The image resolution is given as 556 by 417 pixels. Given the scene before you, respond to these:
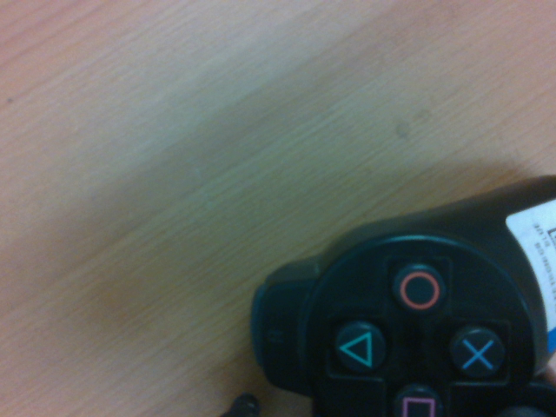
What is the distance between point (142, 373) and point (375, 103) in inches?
3.75

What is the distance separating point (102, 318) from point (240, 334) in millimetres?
37

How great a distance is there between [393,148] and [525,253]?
0.151ft

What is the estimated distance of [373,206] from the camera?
144 millimetres

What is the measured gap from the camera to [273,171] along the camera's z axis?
14.1 cm

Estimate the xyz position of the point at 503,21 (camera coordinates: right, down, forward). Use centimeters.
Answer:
(6.0, -4.9, 14.2)

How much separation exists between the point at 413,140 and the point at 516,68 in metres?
0.033

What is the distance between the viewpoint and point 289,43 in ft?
0.460

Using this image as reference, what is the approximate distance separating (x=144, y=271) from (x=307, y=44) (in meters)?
0.074

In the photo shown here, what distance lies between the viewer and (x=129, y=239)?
140 millimetres

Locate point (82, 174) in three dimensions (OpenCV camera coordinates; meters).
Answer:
(-0.052, -0.008, 0.140)

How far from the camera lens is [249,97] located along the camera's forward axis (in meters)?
0.140

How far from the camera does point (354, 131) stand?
0.141 m

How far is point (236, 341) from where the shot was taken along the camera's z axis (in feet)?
0.467

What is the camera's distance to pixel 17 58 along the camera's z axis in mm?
137

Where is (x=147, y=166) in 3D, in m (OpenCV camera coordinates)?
(-0.035, -0.010, 0.139)

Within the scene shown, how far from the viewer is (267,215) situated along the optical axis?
0.467ft
